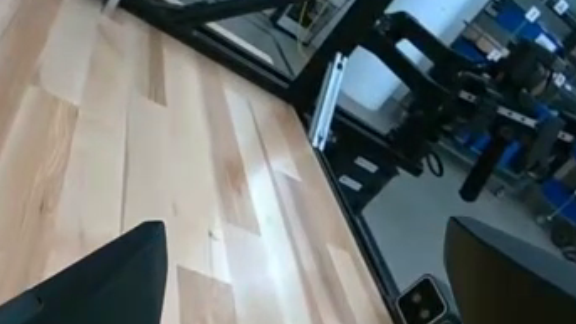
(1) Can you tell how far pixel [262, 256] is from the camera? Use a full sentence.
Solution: The camera sees pixel [262, 256] at a depth of 45.5 cm.
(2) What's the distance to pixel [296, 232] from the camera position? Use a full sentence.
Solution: From the viewpoint of this photo, pixel [296, 232] is 52.7 cm away.
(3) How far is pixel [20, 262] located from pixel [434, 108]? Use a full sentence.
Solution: Pixel [20, 262] and pixel [434, 108] sit about 78.5 cm from each other.
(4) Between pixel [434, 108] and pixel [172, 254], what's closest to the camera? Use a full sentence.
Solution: Comparing pixel [434, 108] and pixel [172, 254], the smaller distance from the camera belongs to pixel [172, 254].
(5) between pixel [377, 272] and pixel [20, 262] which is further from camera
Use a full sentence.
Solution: Of pixel [377, 272] and pixel [20, 262], the camera is farther from pixel [377, 272].
